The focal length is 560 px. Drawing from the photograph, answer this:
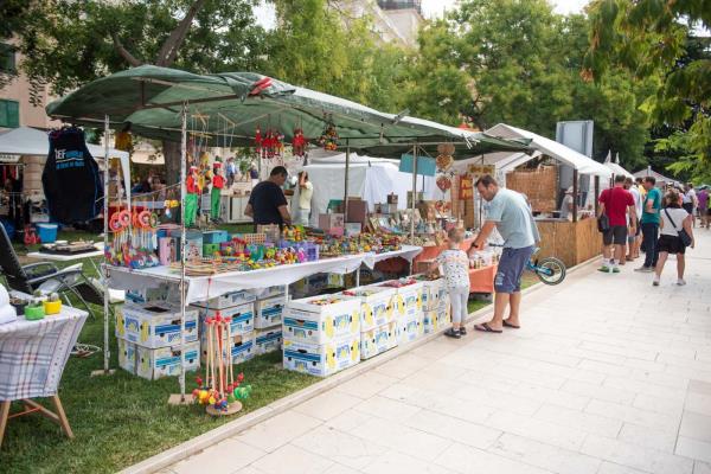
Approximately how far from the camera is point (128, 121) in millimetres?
5879

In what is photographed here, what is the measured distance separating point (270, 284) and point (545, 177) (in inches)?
440

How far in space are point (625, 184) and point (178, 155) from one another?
908 cm

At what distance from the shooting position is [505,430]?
3945 mm

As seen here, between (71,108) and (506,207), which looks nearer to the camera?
(71,108)

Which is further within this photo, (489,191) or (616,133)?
(616,133)

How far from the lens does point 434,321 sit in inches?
251

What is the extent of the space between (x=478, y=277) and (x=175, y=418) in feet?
16.3

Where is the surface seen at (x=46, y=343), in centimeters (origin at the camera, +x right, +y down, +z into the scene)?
(-190, 65, 345)

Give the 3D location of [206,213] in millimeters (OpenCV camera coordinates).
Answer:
(-1607, -250, 6047)

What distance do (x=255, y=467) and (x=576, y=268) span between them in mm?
9751

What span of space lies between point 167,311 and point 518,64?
21020mm

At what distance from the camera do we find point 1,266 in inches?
194

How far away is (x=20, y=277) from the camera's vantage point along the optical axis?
4996mm

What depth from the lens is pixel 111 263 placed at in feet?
16.1

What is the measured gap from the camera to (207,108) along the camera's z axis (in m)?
6.24

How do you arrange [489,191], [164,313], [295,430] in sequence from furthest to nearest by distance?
[489,191], [164,313], [295,430]

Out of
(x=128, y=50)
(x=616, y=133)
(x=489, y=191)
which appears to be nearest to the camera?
(x=489, y=191)

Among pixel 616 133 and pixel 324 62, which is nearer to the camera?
pixel 324 62

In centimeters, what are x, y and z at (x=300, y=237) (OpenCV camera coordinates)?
(-63, 1, 637)

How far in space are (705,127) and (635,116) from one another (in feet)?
66.3

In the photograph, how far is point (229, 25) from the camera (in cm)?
1284

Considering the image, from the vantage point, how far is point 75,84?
39.1 feet
